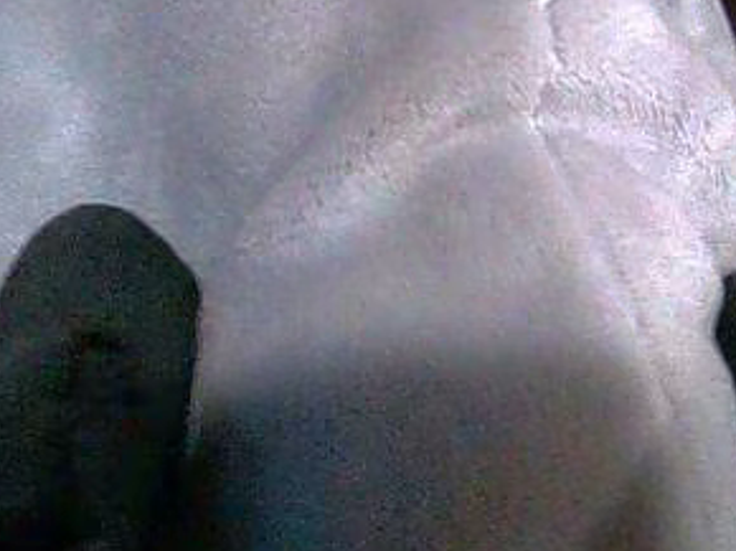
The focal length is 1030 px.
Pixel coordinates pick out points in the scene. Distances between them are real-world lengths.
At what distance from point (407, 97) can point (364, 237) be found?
13mm

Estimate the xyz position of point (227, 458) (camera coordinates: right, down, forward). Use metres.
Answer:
(-0.011, 0.014, 0.080)

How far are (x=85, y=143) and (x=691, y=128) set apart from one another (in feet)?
0.200

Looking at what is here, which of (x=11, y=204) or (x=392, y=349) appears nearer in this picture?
(x=392, y=349)

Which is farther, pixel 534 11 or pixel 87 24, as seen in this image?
pixel 87 24

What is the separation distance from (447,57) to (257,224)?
0.022 meters

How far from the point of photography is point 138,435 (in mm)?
72

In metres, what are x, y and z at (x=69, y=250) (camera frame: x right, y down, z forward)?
(-0.024, -0.002, 0.082)

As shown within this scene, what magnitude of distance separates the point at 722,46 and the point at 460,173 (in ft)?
0.121

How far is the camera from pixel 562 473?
0.070 metres

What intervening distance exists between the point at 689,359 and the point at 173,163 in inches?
2.08

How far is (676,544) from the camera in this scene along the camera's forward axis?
0.227 ft

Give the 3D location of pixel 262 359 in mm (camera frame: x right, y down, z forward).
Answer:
(-8, 6, 81)

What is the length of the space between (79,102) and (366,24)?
3.5cm

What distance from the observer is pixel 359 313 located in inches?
3.08

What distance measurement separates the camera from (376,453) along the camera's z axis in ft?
0.246

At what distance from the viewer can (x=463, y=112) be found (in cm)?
8.3

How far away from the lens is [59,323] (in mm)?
74

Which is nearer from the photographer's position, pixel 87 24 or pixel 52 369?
pixel 52 369

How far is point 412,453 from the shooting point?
74 mm

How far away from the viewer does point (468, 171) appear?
7.9 centimetres
